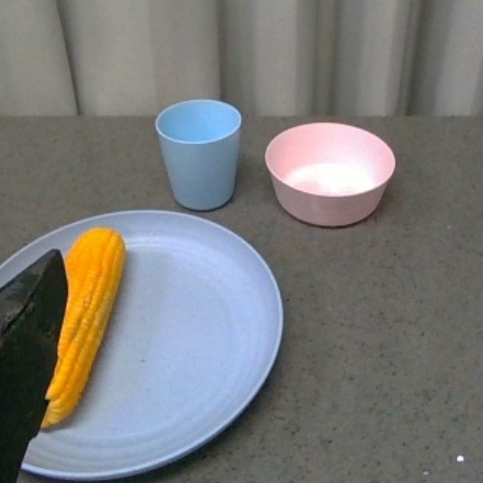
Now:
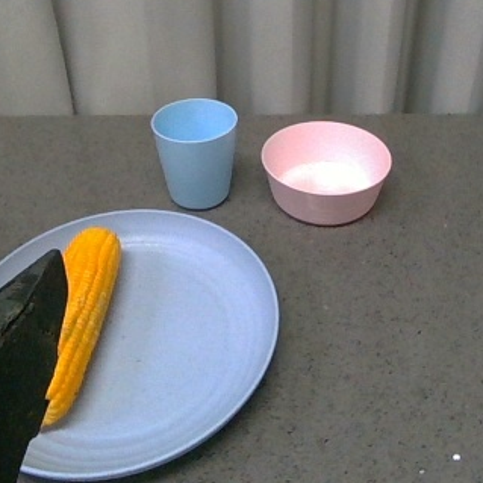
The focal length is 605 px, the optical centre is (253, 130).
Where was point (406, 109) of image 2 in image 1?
[409, 111]
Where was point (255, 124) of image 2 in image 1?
[258, 125]
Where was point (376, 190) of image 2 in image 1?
[379, 191]
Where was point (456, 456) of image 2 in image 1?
[460, 458]
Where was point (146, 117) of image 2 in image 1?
[150, 118]
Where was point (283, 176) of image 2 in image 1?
[287, 177]
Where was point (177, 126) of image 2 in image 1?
[181, 127]
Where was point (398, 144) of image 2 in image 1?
[402, 146]
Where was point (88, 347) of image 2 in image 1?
[93, 347]
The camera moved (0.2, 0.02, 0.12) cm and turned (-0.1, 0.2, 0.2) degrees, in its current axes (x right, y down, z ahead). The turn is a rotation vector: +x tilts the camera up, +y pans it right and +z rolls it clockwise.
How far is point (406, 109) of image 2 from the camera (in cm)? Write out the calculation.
Match in image 1: (409, 111)
Lens distortion: small
With the camera's turn undone = (409, 111) rotated by (0.1, -0.2, -0.2) degrees = (407, 109)
Parallax in x = 407 − 406 = 1 px, too small to triangulate
Depth ≈ 74.5 cm
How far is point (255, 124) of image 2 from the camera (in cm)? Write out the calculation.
Match in image 1: (258, 125)
Lens distortion: small
With the camera's turn undone = (258, 125) rotated by (0.1, -0.2, -0.2) degrees = (256, 124)
Parallax in x = 256 − 255 = 1 px, too small to triangulate
Depth ≈ 69.4 cm
